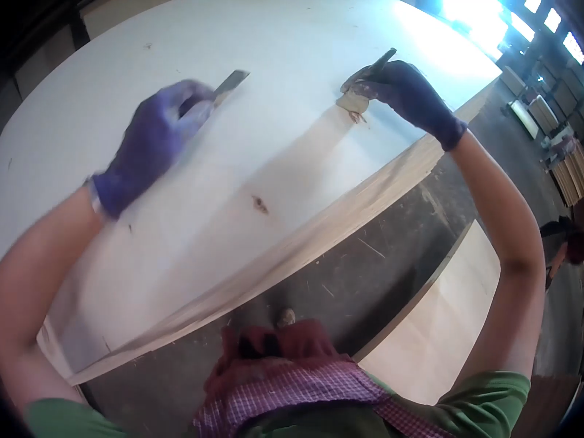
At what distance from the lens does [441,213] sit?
166.7 cm

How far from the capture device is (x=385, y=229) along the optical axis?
61.29 inches

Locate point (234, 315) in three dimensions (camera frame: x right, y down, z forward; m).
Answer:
(-0.360, 0.608, 1.291)

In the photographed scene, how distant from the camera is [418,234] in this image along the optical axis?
1592 millimetres

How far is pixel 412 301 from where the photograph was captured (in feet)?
3.892

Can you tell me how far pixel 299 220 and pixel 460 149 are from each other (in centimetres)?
19.6

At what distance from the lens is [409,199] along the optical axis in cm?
167.9

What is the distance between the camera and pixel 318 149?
0.245 metres

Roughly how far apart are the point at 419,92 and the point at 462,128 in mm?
65

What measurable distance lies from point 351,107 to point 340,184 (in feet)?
0.381

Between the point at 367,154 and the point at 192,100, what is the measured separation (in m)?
0.208

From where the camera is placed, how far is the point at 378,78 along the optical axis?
218 millimetres

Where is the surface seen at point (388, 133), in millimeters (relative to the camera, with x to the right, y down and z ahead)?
(130, -115, 267)

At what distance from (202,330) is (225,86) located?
4.624 ft

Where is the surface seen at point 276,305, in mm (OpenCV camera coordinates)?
(-96, 553, 1353)

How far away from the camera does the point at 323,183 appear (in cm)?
23.2

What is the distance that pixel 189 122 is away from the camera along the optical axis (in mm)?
188

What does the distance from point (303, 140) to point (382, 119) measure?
5.02 inches
